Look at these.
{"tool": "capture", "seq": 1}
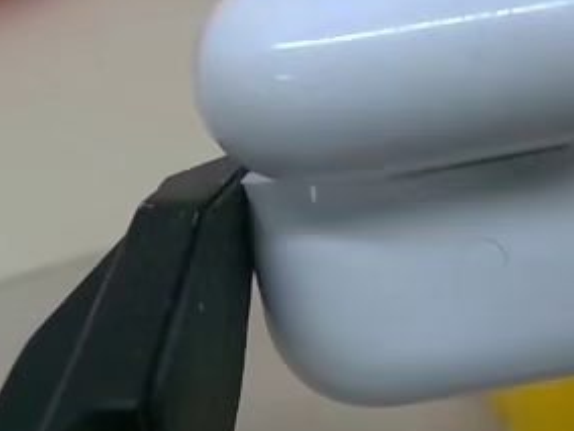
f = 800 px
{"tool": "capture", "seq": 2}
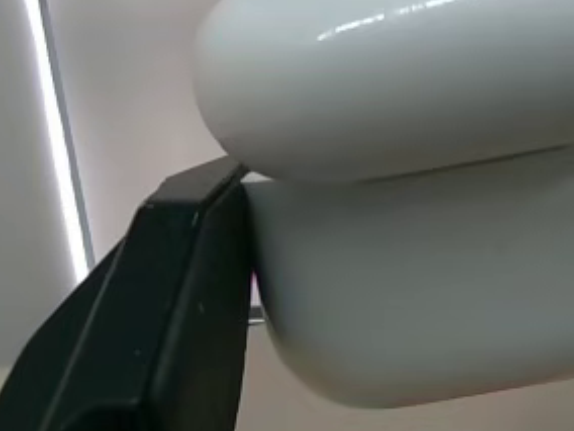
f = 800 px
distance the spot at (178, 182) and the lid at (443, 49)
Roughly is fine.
4 cm
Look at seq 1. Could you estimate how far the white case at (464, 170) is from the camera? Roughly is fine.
8 cm
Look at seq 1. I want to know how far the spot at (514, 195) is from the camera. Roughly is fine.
8 cm
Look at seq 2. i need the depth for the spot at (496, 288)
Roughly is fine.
9 cm
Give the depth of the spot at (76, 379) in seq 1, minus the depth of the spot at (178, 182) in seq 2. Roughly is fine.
-3 cm
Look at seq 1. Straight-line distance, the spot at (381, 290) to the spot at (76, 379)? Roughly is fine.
3 cm
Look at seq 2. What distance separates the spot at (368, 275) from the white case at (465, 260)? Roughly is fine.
1 cm
